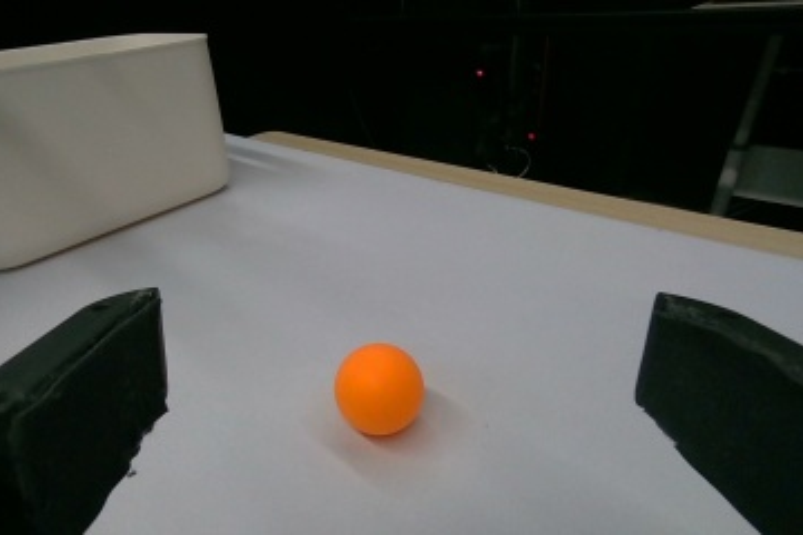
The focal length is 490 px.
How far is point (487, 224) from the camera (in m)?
0.392
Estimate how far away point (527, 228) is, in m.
0.381
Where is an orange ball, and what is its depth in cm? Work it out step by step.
Pixel: (380, 384)
Opposite edges: (379, 344), (379, 433)
Apparent span = 433 - 344 = 89 px
Actual span: about 3.7 cm
Distance = focal length * actual span / apparent span = 490 * 3.7 / 89 = 20.4 cm
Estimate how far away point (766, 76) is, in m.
1.212
